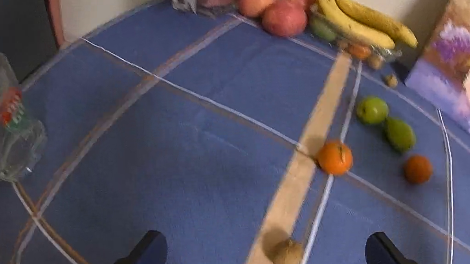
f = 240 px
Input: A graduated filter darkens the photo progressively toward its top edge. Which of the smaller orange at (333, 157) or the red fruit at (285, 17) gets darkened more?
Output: The red fruit
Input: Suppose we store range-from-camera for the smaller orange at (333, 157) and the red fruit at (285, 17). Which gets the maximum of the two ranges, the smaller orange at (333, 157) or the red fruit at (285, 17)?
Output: The red fruit
